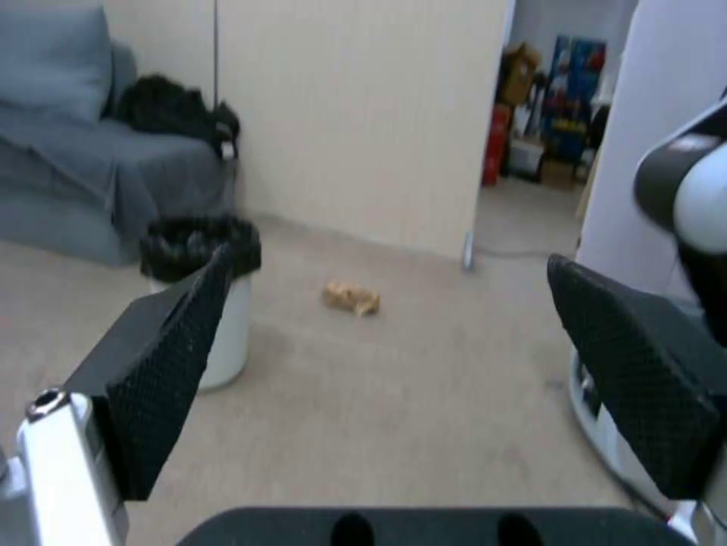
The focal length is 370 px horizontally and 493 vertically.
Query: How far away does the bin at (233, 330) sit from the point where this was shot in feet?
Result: 2.7 feet
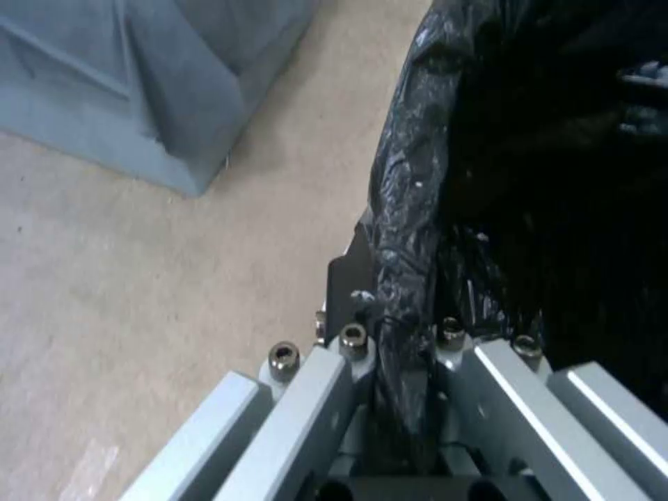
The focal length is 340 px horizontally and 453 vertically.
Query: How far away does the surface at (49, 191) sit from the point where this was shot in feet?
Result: 2.2 feet
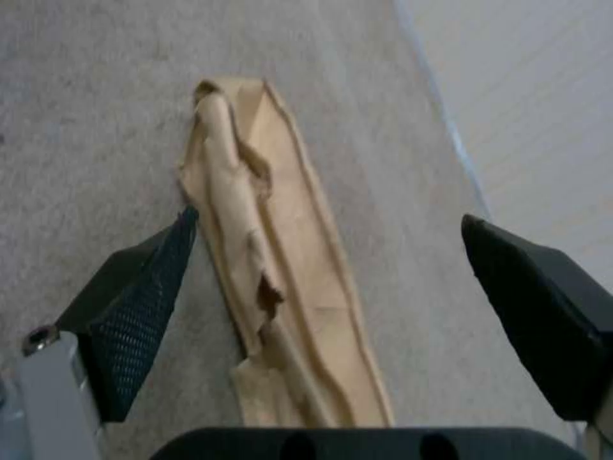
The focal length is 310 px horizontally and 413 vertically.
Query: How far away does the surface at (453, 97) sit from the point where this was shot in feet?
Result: 2.2 feet
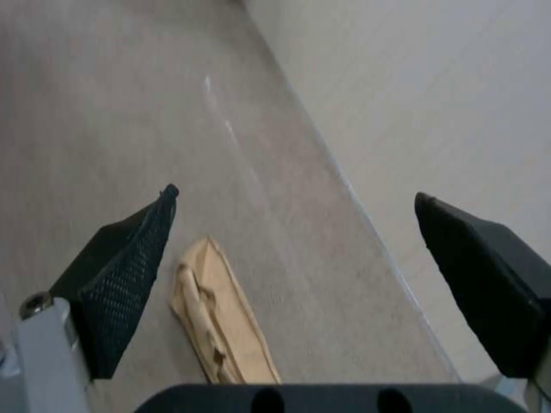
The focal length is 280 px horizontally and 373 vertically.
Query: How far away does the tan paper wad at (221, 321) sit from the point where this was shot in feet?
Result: 0.9 feet
